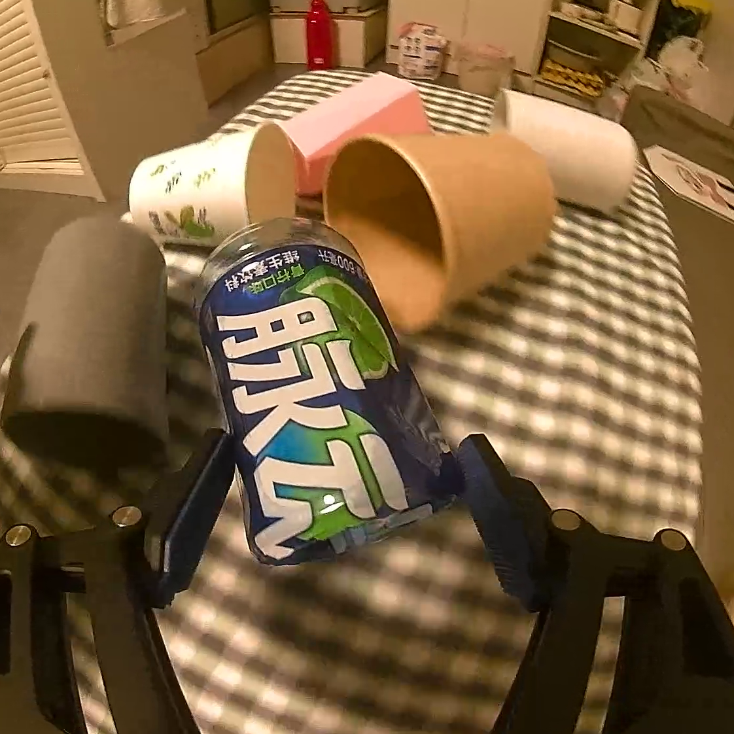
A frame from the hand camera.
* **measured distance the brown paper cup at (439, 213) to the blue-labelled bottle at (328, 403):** 7.4 centimeters
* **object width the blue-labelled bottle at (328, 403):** 5.6 centimeters
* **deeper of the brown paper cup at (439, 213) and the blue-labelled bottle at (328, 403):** the brown paper cup
